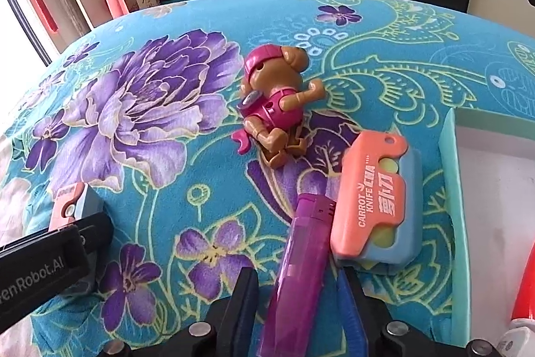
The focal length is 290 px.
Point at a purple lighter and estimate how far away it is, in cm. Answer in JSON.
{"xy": [289, 322], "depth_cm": 11.1}
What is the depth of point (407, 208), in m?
0.121
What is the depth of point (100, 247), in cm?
14.0
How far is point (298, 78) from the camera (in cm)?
16.2
